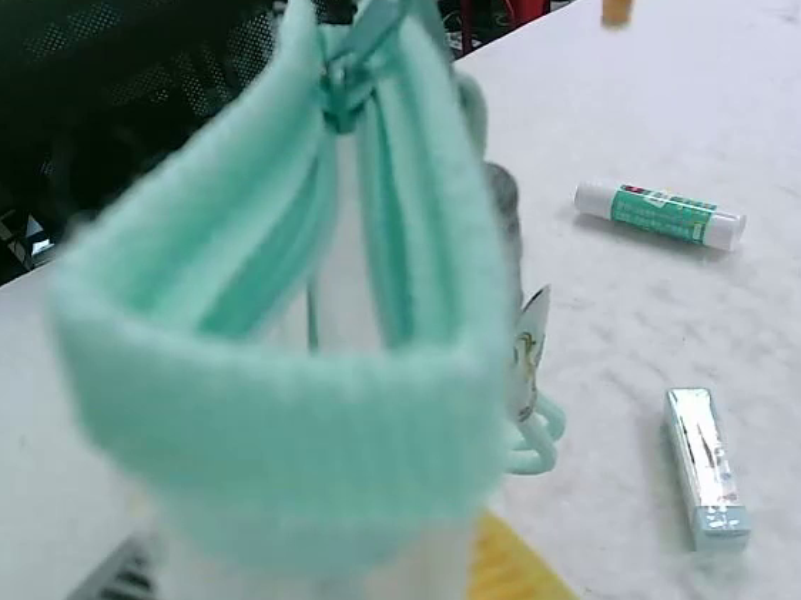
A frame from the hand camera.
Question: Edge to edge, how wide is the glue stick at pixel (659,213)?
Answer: 1.9 cm.

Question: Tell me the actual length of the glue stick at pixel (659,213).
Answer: 8.2 cm.

